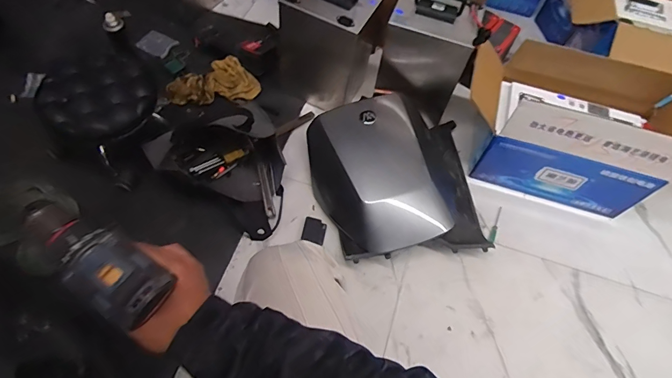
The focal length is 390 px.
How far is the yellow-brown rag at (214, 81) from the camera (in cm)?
124.4
